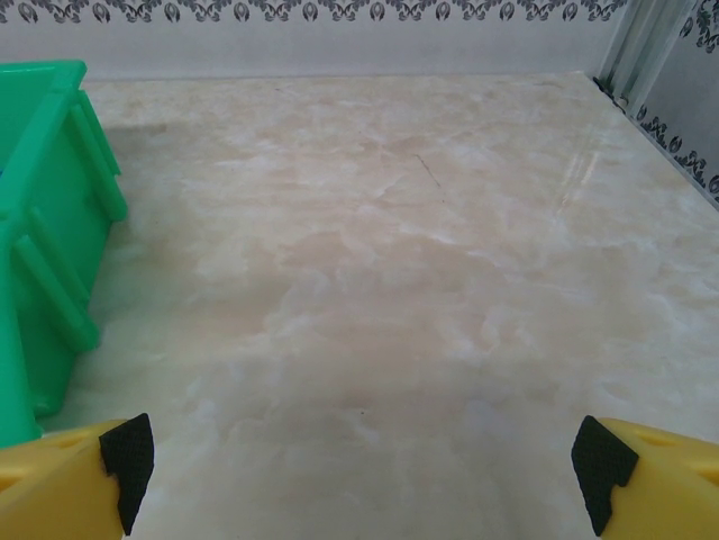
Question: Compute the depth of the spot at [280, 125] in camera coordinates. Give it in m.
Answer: Roughly 0.336 m from the viewpoint.

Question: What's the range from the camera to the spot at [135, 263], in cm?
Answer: Looks like 23.6 cm.

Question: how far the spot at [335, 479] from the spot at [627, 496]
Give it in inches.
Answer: It comes to 4.4 in.

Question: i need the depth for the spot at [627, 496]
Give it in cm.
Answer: The camera is 7.6 cm from the spot at [627, 496].

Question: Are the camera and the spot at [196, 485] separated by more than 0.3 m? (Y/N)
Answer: N

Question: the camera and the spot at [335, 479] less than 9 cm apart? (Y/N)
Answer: N

